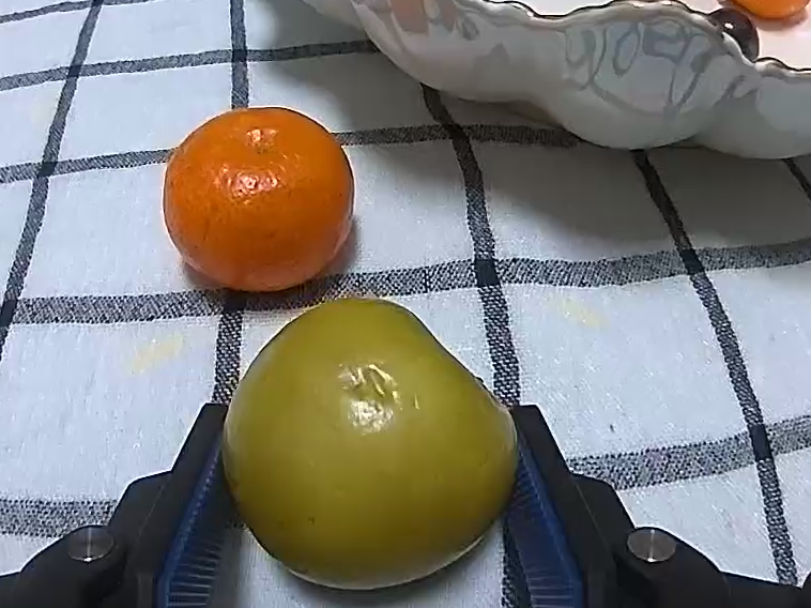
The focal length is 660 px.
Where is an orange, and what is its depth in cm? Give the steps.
Position in the image: (260, 184)
Edges: (163, 200), (352, 200)
Span in the image = 352 − 163 = 189 px
Real span ≈ 4.2 cm
Distance = focal length × real span / span in the image = 660 × 4.2 / 189 = 14.7 cm
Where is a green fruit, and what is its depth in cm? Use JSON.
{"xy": [367, 454], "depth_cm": 8.7}
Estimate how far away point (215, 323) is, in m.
0.151
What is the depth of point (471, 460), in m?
0.090
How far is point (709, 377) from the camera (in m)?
0.140
